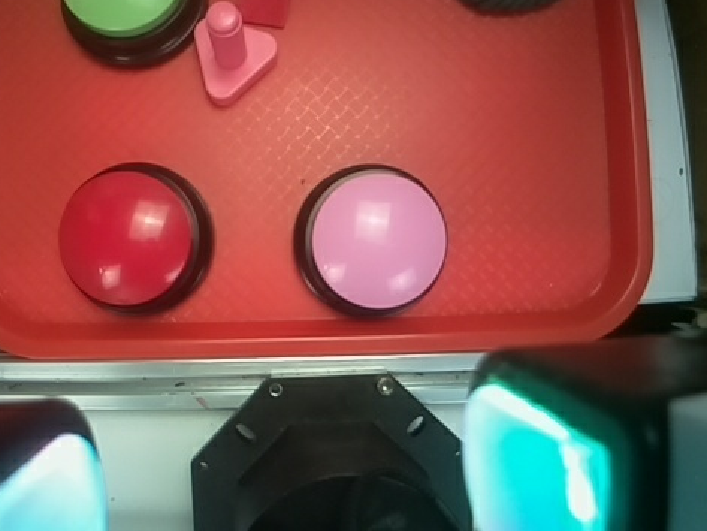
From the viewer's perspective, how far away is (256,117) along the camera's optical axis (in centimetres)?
28.5

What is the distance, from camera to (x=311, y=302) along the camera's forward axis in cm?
29.1

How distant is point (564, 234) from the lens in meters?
0.312

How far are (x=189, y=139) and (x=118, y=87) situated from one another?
2.11 inches

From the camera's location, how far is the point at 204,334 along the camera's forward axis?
27.2cm

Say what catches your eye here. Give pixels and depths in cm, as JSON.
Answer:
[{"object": "pink button", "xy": [377, 240], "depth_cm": 26.1}, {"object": "tray", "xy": [537, 184], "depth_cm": 31.0}]

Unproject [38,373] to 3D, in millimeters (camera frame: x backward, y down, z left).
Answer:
(-263, 63, 182)

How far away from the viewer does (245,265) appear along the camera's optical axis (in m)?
0.285

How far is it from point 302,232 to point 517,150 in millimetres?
143

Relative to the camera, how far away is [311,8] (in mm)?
290

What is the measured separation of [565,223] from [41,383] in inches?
12.88

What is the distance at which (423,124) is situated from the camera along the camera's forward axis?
299 mm

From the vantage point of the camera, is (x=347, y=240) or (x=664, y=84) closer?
(x=347, y=240)

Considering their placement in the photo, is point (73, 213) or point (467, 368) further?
point (467, 368)

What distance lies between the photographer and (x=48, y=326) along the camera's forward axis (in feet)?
0.874

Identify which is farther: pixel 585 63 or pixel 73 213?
pixel 585 63

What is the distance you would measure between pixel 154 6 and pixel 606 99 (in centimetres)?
27.7

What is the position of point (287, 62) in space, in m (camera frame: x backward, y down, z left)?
(-0.288, -0.122, 0.038)
